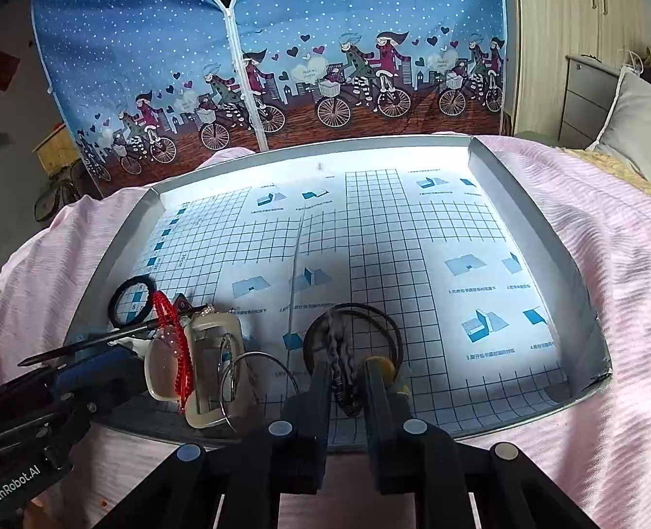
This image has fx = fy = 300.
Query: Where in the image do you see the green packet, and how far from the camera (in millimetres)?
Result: Green packet not found.
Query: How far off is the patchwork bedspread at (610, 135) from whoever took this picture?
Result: No patchwork bedspread in view.
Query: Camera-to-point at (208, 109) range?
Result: Approximately 759 mm.
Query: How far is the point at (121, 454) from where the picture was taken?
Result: Approximately 132 mm.
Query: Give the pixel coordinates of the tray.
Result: (544, 228)
